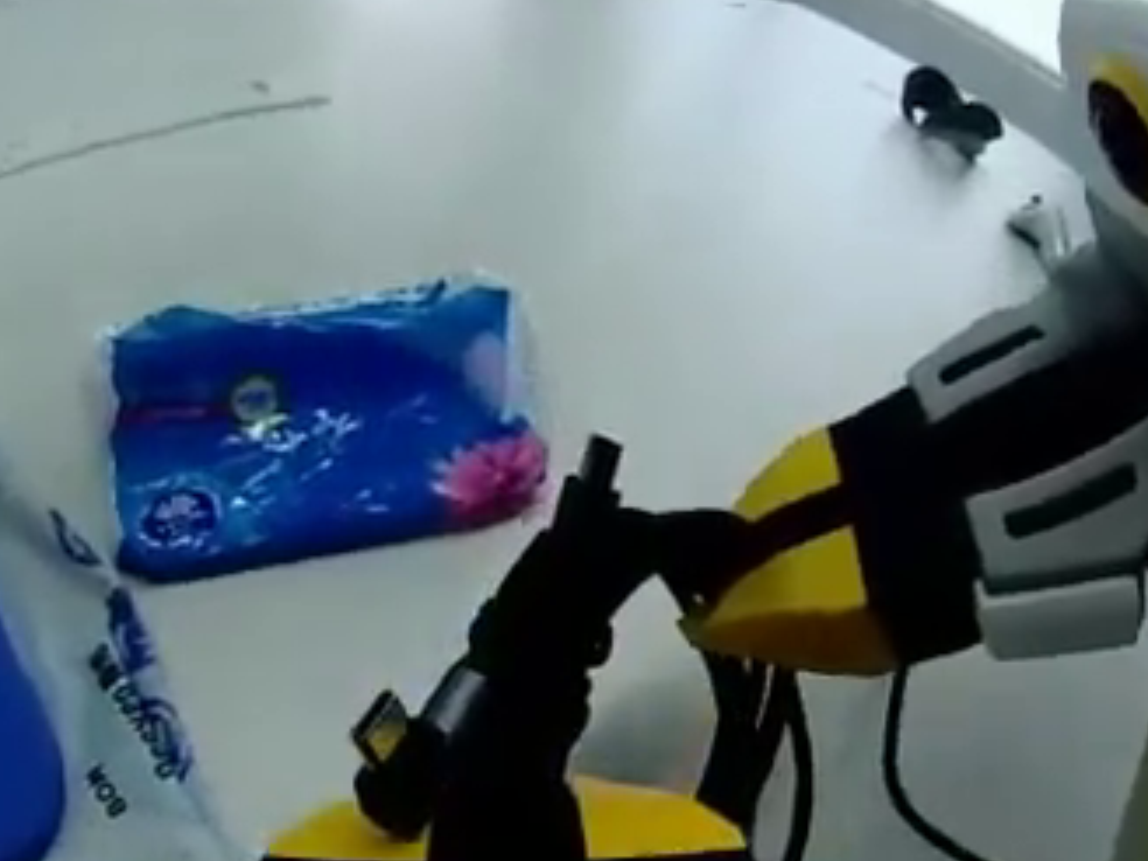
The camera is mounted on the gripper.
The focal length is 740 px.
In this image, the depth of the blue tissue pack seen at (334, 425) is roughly 223mm.
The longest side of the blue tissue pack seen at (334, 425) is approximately 128mm.
